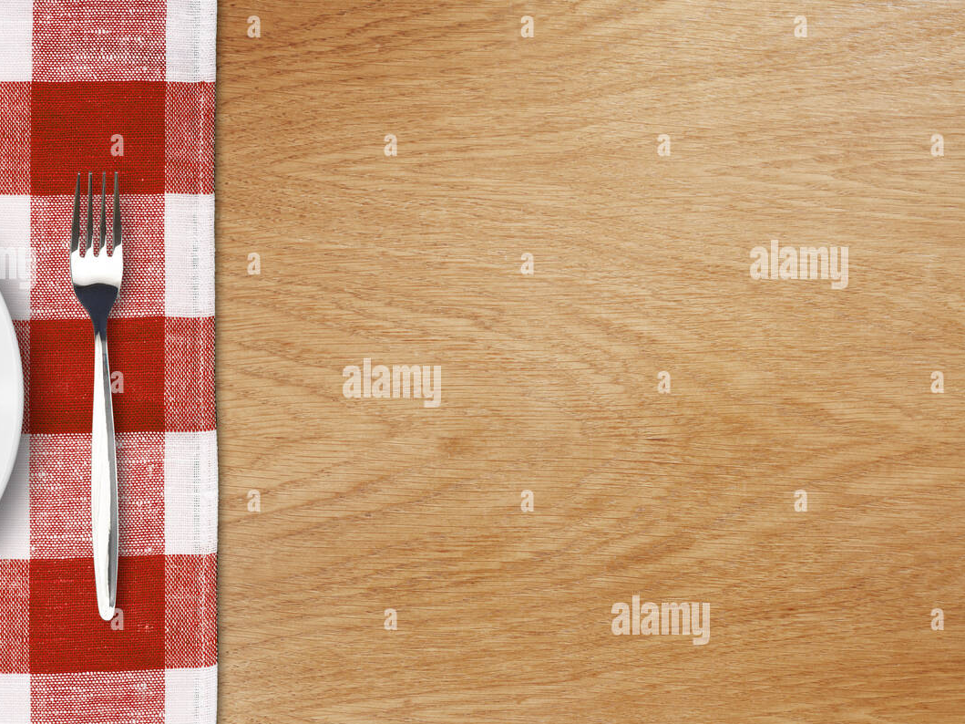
The fork handle seen at [104, 482]: how long? Round it.
13 cm

Tell me the distance from the viewpoint to the stainless steel fork seen at [99, 304]. Round it.
42 cm

What is the length of the stainless steel fork seen at [99, 304] at its widest or tallest, whichever is longer? Round it.
20 cm

what depth is the fork handle seen at [104, 482] at
Round it.
42 cm

